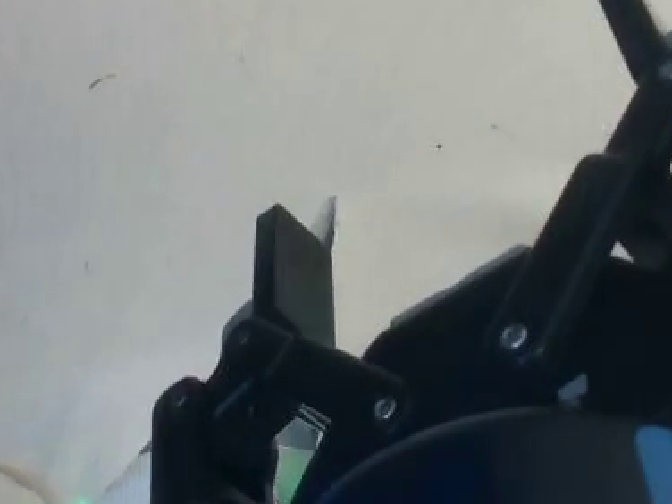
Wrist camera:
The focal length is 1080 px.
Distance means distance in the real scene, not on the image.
What's the spatial distance between the point at (483, 149) and the point at (145, 220)? No need to be exact. Answer: Approx. 21 centimetres.
Please determine how far apart the point at (133, 435) and the point at (27, 192) are. No need to be exact. Answer: Approx. 20 centimetres.
Quick one: depth of the point at (133, 435)? No need to be exact. Answer: Approx. 74 centimetres.
How distant is the point at (535, 229) from the point at (20, 320)? No need to be exact. Answer: Approx. 33 centimetres.
distance from camera to the point at (483, 149)? No need to be exact. Answer: Approx. 64 centimetres.
